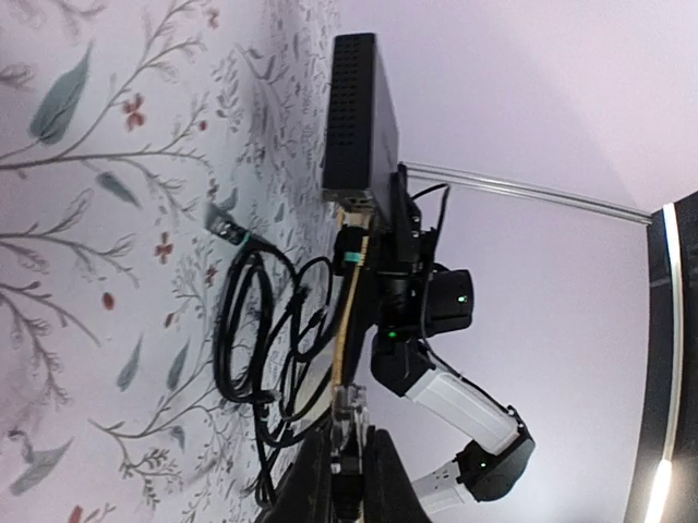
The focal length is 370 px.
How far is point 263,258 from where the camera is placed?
1.038ft

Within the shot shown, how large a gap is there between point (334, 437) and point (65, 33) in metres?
0.13

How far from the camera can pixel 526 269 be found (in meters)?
0.86

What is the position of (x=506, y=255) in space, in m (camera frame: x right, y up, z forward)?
(0.402, 0.002, 0.873)

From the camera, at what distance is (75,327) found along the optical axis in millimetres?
97

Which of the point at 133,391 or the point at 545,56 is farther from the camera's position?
the point at 545,56

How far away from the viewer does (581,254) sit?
2.846 feet

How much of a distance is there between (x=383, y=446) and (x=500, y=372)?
84.3cm

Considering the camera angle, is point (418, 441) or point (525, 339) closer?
point (418, 441)

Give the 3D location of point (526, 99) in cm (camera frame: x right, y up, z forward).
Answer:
(33.3, 29.0, 59.0)

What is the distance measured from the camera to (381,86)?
214mm

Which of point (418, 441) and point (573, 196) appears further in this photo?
point (573, 196)

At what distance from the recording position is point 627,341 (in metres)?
0.80

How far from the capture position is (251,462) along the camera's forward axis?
0.34m

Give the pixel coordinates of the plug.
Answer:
(349, 242)

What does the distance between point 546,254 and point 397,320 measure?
25.65 inches

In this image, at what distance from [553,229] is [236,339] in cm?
90.0

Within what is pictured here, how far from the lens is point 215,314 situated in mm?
223
